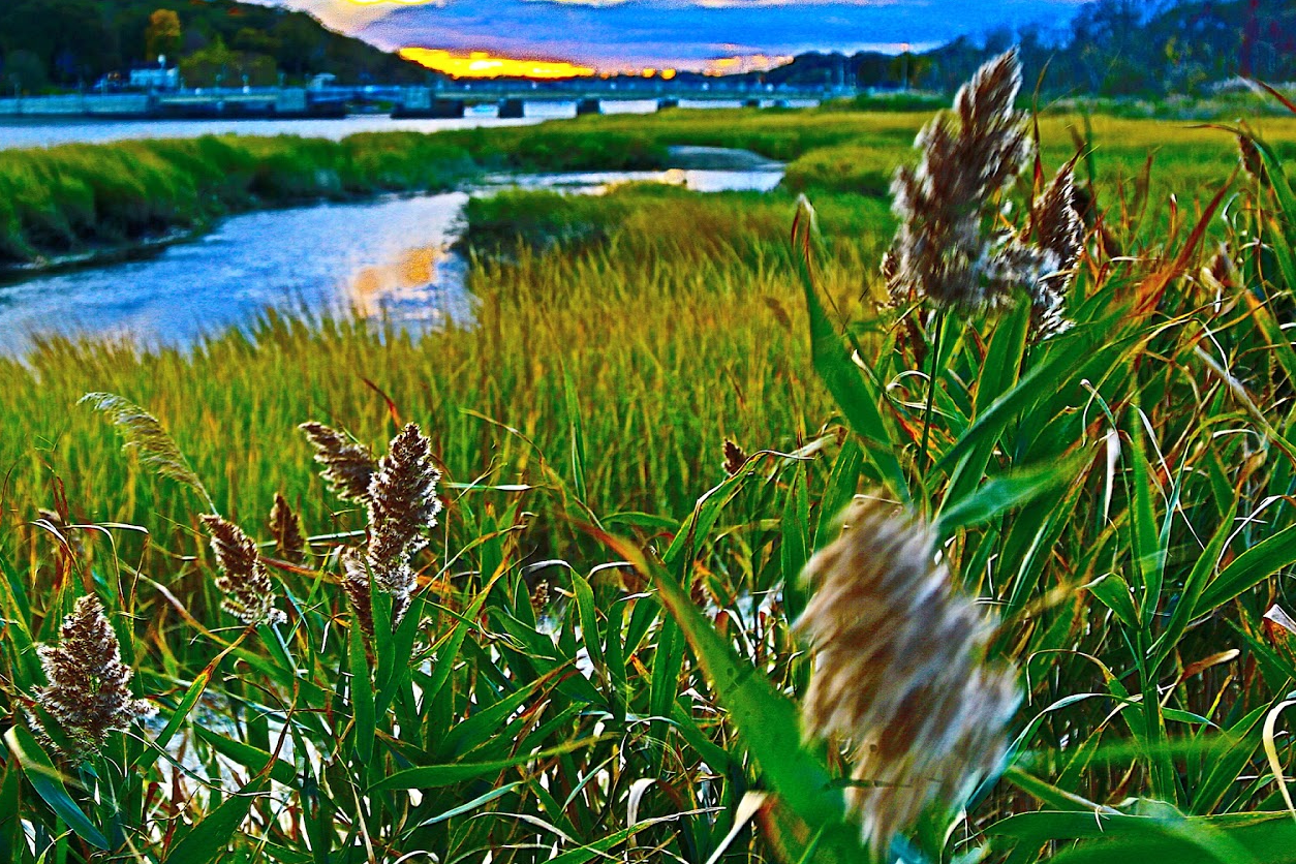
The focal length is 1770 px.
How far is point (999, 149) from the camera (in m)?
1.240
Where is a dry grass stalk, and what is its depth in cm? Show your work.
Position in the image: (901, 670)
Edge pixels: (865, 501), (924, 805)
Apparent span = √((924 - 865)² + (805 - 501)²) = 310 px
True span ≈ 20.0 cm
Depth = focal length · true span / apparent span = 1770 · 20.0 / 310 = 114.2 cm
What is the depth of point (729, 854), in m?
1.392
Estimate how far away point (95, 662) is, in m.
1.335
